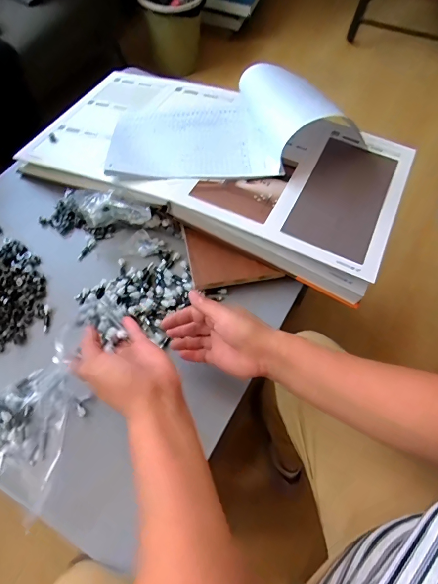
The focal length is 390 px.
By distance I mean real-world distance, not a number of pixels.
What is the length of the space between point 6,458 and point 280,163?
57.9 centimetres

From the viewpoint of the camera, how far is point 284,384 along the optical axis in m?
0.441

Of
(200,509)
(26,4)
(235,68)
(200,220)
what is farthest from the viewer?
(235,68)

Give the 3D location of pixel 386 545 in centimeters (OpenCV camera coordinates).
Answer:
(16.3, 24.7, 37.5)

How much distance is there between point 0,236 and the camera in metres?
0.660

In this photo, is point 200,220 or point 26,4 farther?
point 26,4

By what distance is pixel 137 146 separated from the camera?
0.672 meters

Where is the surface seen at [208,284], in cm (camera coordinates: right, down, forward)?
(-1.6, -1.1, 59.8)

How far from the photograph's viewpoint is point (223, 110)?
729 mm

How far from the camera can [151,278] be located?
62.7cm

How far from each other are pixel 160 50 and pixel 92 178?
1.073 meters

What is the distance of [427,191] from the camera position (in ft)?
4.129

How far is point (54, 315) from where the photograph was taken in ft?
1.957

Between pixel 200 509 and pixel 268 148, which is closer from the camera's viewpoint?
pixel 200 509

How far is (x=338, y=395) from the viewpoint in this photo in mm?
409

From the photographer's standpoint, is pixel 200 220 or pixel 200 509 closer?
pixel 200 509

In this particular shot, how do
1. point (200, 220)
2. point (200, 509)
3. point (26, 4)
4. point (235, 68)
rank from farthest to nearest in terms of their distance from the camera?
point (235, 68) > point (26, 4) > point (200, 220) > point (200, 509)

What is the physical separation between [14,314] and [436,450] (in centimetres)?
57.4

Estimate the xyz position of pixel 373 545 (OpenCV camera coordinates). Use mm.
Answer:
(154, 253, 385)

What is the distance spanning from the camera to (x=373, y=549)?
0.382 m

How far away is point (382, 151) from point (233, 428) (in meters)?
0.685

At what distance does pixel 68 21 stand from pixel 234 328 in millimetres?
1275

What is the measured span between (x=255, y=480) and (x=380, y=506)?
520 millimetres
